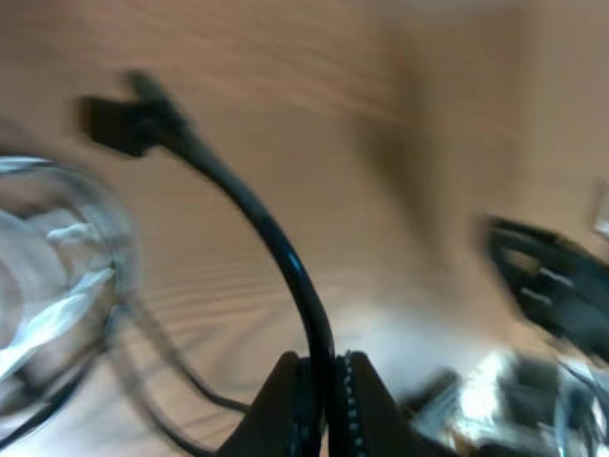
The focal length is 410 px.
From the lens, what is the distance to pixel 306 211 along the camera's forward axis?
418 millimetres

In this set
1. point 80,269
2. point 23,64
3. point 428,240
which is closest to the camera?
point 23,64

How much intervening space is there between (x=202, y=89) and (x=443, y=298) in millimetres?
534

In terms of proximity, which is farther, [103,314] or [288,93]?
[288,93]

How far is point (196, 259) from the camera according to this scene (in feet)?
1.06

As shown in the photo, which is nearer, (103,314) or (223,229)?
(103,314)

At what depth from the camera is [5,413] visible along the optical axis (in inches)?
9.31

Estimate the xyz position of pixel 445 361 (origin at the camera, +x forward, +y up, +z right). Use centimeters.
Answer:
(71.0, -23.3, 24.9)

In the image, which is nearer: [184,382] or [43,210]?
[43,210]

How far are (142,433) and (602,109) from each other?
91.6 cm

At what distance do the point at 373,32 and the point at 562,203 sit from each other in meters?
0.59

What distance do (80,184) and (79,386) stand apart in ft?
0.41

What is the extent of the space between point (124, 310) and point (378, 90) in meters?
0.38

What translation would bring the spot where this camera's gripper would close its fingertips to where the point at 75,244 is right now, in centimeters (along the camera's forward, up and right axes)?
(16.4, 2.4, -14.4)

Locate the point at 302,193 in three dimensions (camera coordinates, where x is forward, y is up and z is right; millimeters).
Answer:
(412, 35, -1)

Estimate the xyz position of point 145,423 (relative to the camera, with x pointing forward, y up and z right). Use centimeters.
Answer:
(29.8, -13.9, -11.3)

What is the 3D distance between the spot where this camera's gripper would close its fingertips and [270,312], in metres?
0.30

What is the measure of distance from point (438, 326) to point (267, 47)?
1.688ft

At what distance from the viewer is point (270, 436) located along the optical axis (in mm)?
60

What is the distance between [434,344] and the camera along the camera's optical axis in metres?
0.67

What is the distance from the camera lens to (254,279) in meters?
0.37

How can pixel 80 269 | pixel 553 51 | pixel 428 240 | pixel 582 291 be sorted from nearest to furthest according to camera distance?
1. pixel 80 269
2. pixel 582 291
3. pixel 428 240
4. pixel 553 51

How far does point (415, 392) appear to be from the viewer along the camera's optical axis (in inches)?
24.58

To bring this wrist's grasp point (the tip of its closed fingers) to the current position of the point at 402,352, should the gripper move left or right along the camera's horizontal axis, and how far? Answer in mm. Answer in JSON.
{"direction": "right", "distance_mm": 138}

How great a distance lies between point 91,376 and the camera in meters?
0.27

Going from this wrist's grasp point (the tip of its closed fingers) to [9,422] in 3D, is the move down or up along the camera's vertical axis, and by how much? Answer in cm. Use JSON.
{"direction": "down", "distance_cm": 7.5}

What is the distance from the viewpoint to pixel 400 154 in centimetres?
55.4
